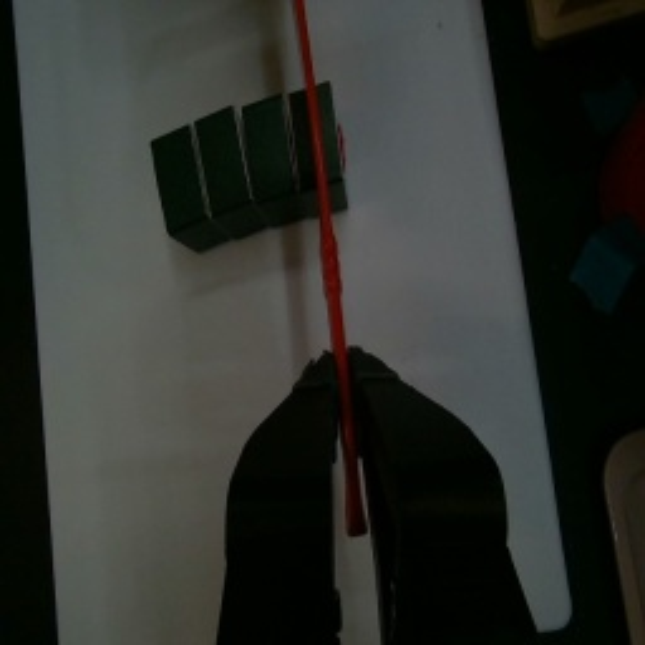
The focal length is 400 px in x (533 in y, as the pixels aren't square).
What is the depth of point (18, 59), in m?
0.243
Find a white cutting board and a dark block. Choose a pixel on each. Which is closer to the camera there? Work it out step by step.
White cutting board: at (159, 361), depth ≈ 21.9 cm
Dark block: at (233, 205), depth ≈ 17.8 cm
Compare the depths: 17.8 < 21.9
Answer: dark block
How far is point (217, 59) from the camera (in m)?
0.228
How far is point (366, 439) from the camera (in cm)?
10.1
